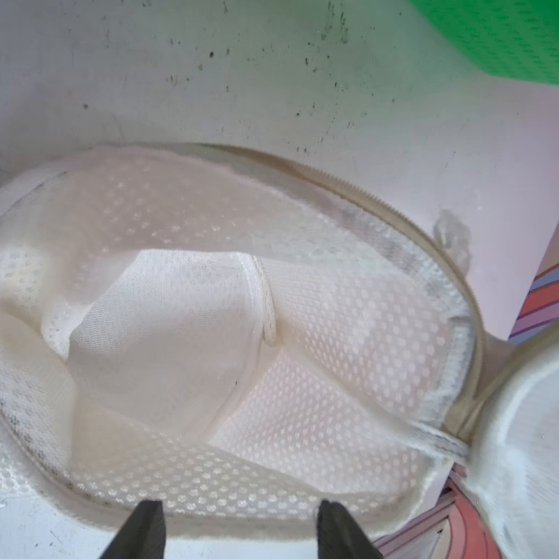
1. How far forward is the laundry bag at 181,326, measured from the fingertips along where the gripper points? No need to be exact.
Roughly 11 cm
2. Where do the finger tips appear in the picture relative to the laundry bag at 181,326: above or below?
Below
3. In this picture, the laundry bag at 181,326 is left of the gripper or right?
Left
